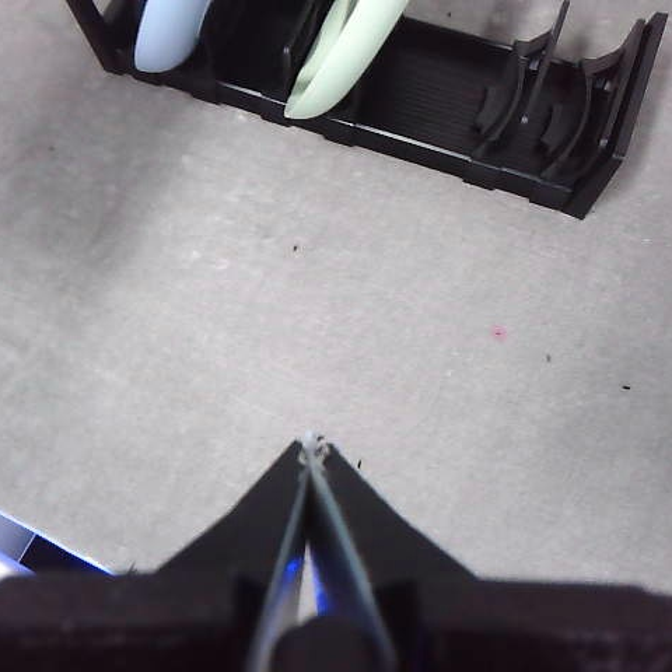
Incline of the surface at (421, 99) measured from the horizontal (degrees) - 1 deg
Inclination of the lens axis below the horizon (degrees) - 74 deg
